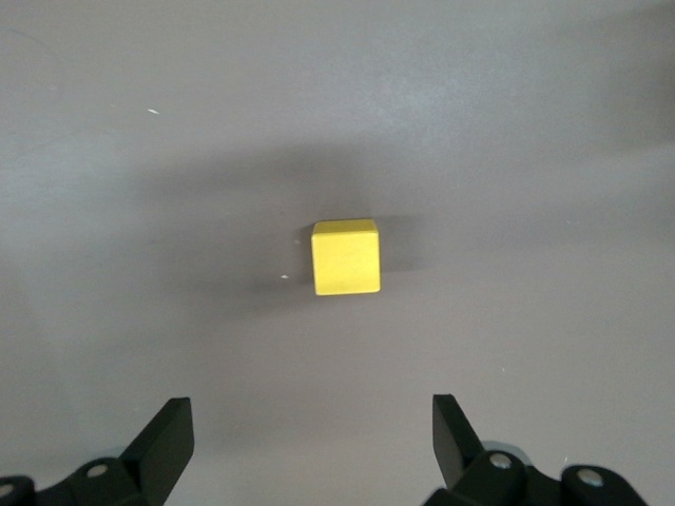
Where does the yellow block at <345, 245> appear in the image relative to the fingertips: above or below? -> In the image, the yellow block at <345, 245> is above the fingertips.
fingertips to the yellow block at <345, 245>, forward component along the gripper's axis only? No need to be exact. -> The forward distance from the fingertips along the tool axis to the yellow block at <345, 245> is 15cm.
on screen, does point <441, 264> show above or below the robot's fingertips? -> Point <441, 264> appears above the robot's fingertips in the 2D image.
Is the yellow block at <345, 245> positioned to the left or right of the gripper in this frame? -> The yellow block at <345, 245> lies to the gripper's right.
